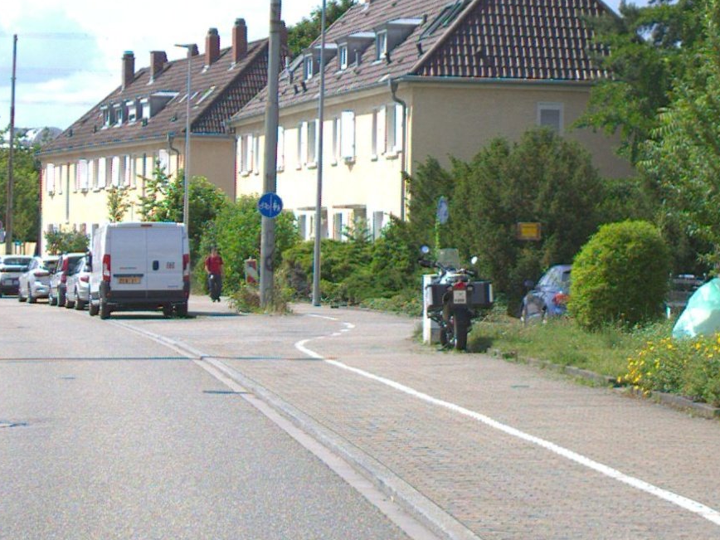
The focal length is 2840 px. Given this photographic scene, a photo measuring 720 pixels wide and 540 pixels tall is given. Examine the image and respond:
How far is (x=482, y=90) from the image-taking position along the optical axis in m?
77.1

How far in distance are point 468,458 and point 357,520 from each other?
13.8 ft

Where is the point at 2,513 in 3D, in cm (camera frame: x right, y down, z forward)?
(-203, 137, 1604)

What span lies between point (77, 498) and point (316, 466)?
2994mm

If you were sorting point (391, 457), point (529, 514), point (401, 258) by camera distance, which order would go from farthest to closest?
point (401, 258), point (391, 457), point (529, 514)

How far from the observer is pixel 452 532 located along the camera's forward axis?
15668 millimetres

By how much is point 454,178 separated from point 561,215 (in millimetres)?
6692

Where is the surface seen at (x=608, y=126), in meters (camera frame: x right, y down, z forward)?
(6.73, -3.86, 77.77)

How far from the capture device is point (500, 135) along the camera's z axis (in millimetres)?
77219

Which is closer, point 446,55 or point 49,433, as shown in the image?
point 49,433

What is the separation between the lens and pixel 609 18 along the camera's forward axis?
251ft

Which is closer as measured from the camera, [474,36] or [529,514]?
[529,514]

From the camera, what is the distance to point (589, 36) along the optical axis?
78.4m

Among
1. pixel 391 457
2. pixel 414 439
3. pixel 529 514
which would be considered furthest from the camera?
pixel 414 439

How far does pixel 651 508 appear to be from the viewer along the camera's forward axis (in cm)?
1689

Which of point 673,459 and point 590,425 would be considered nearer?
point 673,459

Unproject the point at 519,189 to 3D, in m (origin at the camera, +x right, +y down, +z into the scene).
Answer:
(3.75, -1.88, 67.14)

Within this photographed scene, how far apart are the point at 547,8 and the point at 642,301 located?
120 ft

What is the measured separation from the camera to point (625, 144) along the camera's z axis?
77.9 metres

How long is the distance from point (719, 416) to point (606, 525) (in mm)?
9718

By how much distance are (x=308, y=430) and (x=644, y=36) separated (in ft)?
164

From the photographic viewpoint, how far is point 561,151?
2625 inches

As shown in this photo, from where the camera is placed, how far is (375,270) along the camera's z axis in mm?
73708
